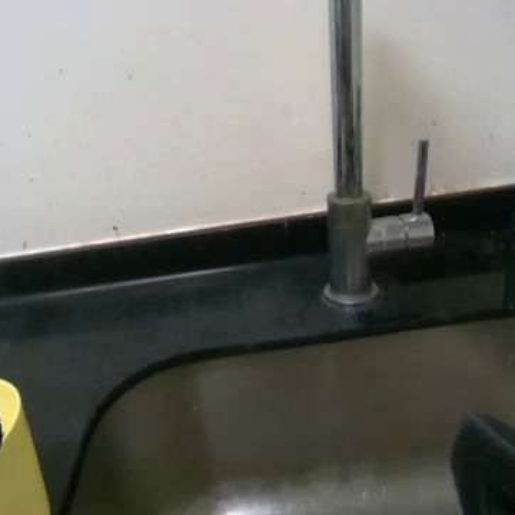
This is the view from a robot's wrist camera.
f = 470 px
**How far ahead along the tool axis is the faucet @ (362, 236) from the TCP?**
That'd be 29.7 centimetres.

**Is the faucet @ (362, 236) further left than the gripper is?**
nope

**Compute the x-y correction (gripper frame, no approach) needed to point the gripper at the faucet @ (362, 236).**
Move 11.2 centimetres right and 9.5 centimetres down.

